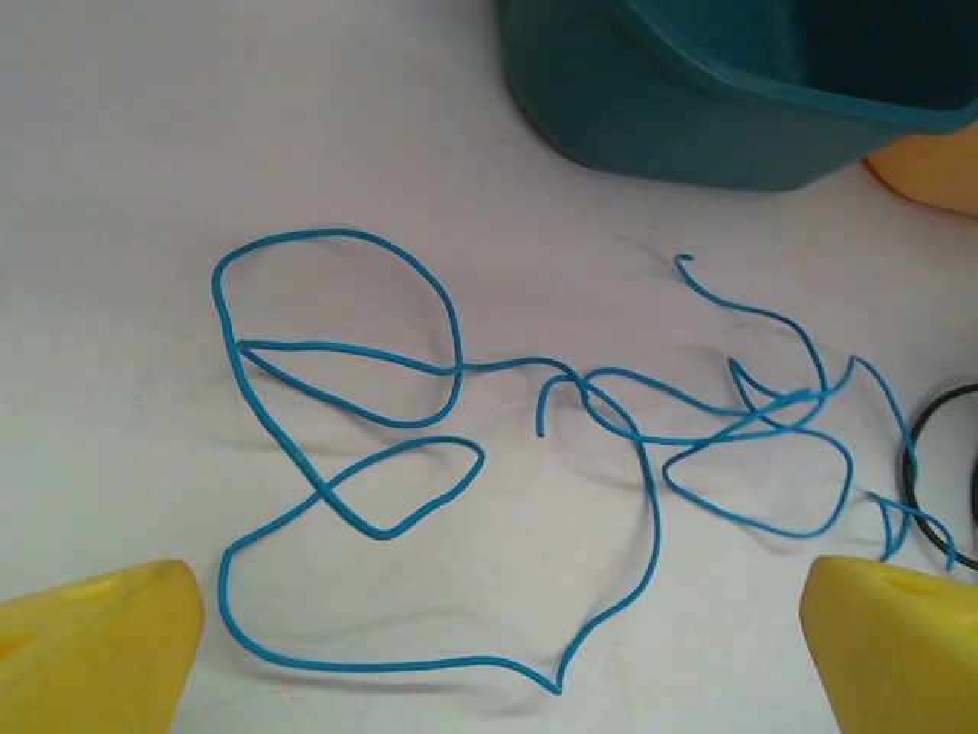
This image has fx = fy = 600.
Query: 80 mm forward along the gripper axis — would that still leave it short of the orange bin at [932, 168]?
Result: Yes.
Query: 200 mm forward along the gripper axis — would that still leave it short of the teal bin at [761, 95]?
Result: No.
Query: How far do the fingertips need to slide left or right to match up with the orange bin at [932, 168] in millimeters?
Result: Right 172 mm.
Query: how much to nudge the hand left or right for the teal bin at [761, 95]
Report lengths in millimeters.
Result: Right 64 mm.
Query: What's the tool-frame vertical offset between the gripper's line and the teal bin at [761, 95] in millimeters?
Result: Up 68 mm.
